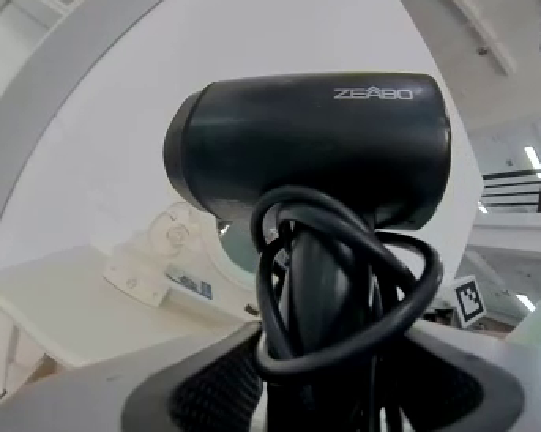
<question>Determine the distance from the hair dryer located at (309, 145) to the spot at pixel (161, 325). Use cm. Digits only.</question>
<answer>63</answer>
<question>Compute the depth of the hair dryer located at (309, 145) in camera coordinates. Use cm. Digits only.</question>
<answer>10</answer>
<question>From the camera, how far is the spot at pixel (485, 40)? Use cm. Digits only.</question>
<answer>251</answer>
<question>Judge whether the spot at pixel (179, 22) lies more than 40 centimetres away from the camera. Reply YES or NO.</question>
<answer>YES.</answer>
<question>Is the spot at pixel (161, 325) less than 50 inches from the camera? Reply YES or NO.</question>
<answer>YES.</answer>
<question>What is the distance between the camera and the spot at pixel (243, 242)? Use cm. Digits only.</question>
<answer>80</answer>
